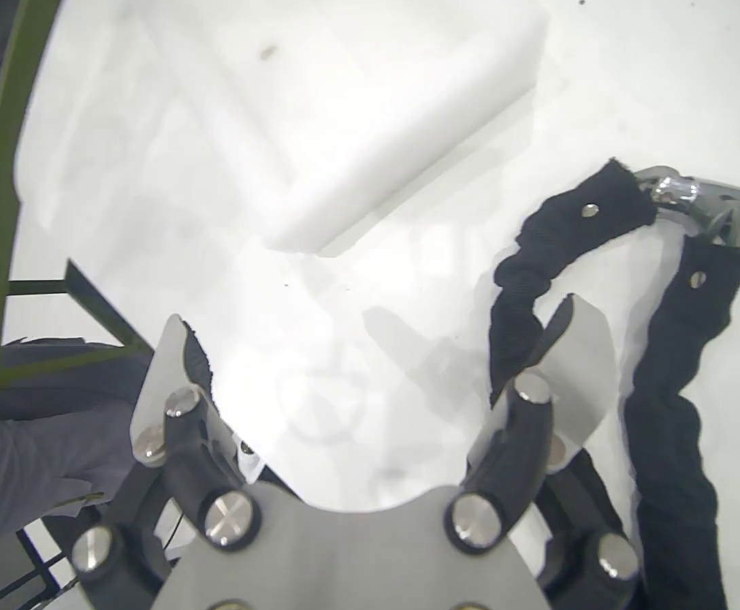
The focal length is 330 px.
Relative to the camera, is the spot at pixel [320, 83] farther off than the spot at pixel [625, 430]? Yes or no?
yes
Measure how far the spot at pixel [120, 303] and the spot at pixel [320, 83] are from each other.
259 mm
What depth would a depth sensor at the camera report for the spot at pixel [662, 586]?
140 mm
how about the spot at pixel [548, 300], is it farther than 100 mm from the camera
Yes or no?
yes
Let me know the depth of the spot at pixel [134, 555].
63 mm
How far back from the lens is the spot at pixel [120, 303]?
285 mm
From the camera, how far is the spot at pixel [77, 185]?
296 mm
